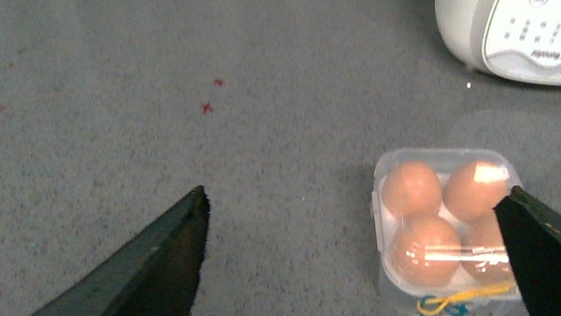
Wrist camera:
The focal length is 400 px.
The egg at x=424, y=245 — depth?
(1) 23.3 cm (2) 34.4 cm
(1) 23.3 cm
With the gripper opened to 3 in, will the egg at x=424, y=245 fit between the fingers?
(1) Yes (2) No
(1) Yes
